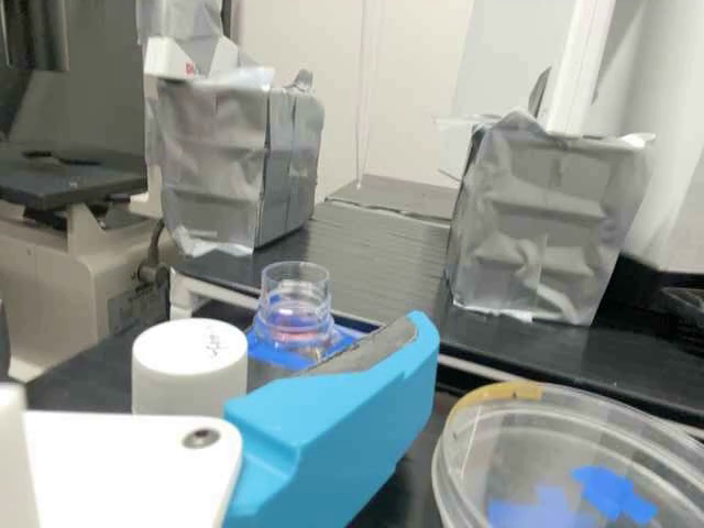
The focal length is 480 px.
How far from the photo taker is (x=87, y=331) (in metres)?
0.396

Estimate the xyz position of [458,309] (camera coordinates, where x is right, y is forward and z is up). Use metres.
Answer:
(0.065, 0.304, -0.029)

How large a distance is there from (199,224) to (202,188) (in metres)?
0.028

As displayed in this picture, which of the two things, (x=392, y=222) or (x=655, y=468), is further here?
(x=392, y=222)

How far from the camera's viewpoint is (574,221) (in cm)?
28.3

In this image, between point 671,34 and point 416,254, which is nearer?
point 671,34

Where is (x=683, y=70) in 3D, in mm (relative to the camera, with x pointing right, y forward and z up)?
(190, 281, 112)

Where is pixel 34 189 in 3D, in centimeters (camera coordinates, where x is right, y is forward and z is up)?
(-22.9, 34.6, 5.3)

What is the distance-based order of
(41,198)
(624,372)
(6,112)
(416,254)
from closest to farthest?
1. (624,372)
2. (41,198)
3. (416,254)
4. (6,112)

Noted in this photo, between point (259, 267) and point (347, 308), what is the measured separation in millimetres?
77

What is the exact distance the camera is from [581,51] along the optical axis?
0.261m

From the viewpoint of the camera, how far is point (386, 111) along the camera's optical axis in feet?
3.540

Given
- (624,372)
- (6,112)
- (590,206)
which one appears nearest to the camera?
(624,372)

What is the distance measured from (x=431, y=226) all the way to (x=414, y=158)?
626 mm

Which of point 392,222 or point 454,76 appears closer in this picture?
point 392,222

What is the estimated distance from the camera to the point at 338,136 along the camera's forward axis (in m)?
1.129

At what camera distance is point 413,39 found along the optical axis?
1.020 meters

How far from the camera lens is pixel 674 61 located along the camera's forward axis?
0.943ft

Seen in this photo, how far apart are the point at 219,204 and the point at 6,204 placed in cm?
23.4

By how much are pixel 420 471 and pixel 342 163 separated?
102.5cm

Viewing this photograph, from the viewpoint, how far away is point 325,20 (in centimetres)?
106.2

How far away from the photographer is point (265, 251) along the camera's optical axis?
35.7 cm

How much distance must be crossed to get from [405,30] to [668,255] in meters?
0.882
